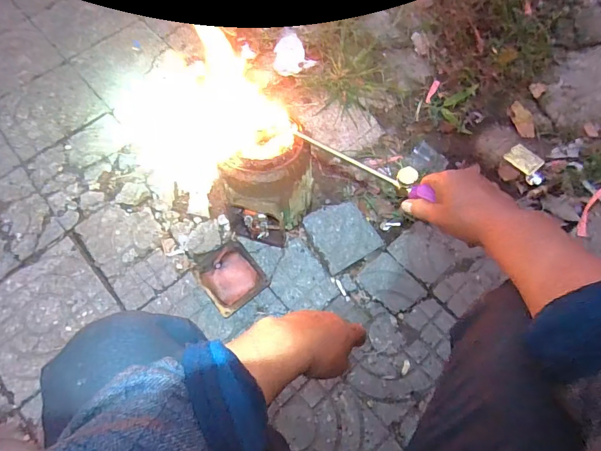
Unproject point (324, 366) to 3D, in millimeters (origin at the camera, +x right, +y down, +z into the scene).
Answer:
(24, 143, 397)

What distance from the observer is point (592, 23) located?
3.475 feet

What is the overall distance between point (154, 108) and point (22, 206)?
390 mm

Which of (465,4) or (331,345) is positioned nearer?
(331,345)

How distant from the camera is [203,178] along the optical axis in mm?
920

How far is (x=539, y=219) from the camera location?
15.25 inches

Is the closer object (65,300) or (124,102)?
(65,300)

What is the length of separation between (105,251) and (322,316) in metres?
0.595

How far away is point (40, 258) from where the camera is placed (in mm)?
835

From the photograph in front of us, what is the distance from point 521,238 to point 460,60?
859mm

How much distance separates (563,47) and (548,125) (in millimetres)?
256

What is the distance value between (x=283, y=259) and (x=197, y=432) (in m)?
0.558

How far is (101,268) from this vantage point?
2.706 ft

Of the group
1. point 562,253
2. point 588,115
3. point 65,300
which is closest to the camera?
point 562,253

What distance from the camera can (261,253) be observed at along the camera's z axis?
0.840m

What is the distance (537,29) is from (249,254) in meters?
0.982

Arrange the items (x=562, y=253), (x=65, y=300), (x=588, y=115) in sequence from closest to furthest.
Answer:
(x=562, y=253) → (x=65, y=300) → (x=588, y=115)

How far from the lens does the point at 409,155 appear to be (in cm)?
94.8

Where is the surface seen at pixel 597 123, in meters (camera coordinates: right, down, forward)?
(0.754, -0.259, 0.992)

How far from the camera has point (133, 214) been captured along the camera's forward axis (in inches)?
34.48

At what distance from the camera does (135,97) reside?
1.039m

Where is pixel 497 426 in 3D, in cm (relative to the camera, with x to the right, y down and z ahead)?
(18.2, 18.5, 36.2)

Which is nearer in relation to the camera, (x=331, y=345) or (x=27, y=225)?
(x=331, y=345)
